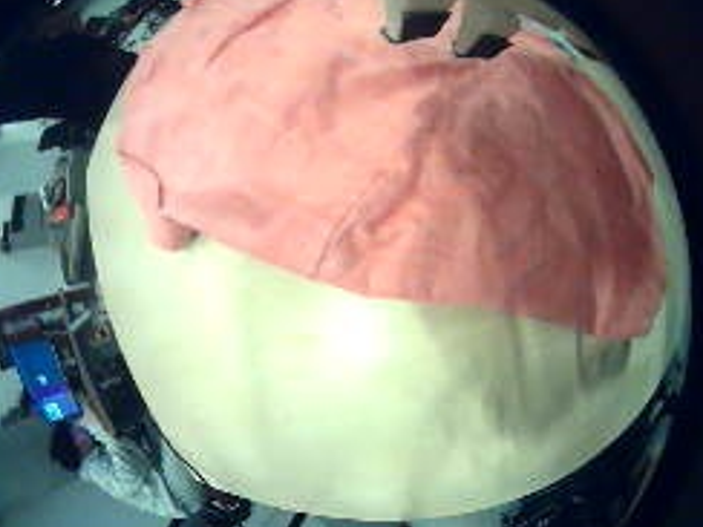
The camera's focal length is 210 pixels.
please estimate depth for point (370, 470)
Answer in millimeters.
roughly 109 millimeters
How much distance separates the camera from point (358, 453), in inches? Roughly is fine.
roughly 4 inches
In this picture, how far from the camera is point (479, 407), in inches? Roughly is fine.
roughly 4 inches
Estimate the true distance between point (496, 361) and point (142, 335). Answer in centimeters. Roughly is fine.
roughly 35 centimeters
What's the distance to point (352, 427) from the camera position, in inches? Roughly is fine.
roughly 4 inches
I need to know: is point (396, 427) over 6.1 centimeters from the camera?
yes
